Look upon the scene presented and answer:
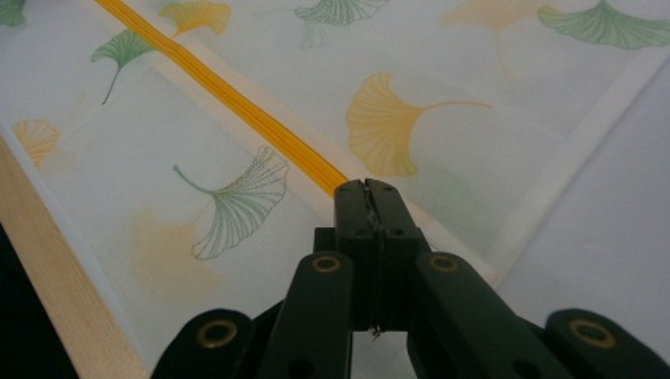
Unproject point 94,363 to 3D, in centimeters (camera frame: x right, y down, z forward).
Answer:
(-11.0, 8.0, 15.7)

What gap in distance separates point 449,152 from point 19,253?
23.1 cm

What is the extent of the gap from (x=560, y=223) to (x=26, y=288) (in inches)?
10.17

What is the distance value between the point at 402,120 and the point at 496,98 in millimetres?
43

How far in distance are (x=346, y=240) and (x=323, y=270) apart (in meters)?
0.01

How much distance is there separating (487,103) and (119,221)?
6.94 inches

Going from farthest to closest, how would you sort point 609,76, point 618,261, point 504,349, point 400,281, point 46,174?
point 46,174 > point 609,76 > point 618,261 > point 400,281 > point 504,349

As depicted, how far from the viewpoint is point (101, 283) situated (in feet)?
0.49

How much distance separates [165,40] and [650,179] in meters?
0.25

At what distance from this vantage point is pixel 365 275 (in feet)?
0.25

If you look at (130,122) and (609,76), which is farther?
(130,122)

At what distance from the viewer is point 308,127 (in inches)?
6.37

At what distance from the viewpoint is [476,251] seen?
0.409 feet

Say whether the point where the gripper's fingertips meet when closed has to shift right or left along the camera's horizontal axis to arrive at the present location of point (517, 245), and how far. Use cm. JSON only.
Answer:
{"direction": "right", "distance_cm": 5.8}

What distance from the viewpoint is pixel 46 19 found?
23.9 centimetres

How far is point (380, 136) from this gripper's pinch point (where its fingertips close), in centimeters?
5.1

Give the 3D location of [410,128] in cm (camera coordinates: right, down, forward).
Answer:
(3.3, -2.7, 15.1)

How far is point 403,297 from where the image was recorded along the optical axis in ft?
0.25

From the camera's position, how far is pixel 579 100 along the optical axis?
14.5 cm

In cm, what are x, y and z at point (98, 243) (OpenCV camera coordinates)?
(-10.9, 2.5, 15.7)

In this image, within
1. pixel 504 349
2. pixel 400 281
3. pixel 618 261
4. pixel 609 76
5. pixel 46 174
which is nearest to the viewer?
pixel 504 349

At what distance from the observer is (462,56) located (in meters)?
0.17

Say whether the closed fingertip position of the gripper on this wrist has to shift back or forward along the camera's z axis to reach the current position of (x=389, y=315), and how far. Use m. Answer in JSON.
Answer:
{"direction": "back", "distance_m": 0.036}

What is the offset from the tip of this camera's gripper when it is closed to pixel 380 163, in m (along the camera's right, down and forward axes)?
(0.011, -0.018, 0.034)

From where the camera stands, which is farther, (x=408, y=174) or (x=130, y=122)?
(x=130, y=122)

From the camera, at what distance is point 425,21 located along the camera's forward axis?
0.587 feet

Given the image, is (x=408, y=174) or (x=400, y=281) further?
(x=408, y=174)
